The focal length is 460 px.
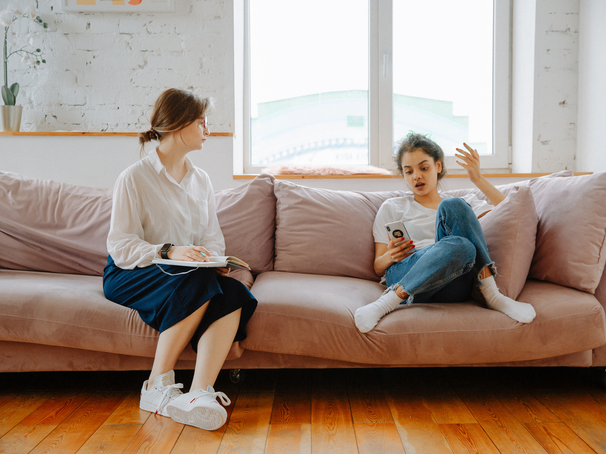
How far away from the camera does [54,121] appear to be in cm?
282

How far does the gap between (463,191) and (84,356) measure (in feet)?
5.48

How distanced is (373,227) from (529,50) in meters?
1.79

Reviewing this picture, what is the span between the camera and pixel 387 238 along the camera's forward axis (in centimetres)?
190

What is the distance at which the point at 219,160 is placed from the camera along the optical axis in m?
2.71

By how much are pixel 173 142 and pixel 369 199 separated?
89cm

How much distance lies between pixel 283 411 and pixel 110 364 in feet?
1.99

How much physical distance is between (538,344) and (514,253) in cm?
31

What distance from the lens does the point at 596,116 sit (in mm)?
2596

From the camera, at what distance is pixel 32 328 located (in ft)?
4.98

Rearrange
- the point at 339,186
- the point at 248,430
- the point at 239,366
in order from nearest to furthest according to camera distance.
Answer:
1. the point at 248,430
2. the point at 239,366
3. the point at 339,186

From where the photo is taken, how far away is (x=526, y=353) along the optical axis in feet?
4.83

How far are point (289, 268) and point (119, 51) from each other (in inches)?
71.6

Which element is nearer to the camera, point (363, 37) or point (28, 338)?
point (28, 338)

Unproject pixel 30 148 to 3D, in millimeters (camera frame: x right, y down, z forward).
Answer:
(-1550, -445, 2652)

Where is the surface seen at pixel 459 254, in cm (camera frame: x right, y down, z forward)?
(51, 9, 150)

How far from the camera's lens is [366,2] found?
3.07 metres

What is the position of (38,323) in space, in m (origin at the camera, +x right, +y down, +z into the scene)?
(-0.86, 0.31, 1.52)

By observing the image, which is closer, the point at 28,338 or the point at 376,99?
the point at 28,338

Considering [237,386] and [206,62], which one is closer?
[237,386]

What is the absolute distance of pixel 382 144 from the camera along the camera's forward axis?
3075 millimetres

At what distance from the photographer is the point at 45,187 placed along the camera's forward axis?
2.10 meters

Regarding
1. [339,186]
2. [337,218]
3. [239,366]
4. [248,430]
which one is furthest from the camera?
[339,186]
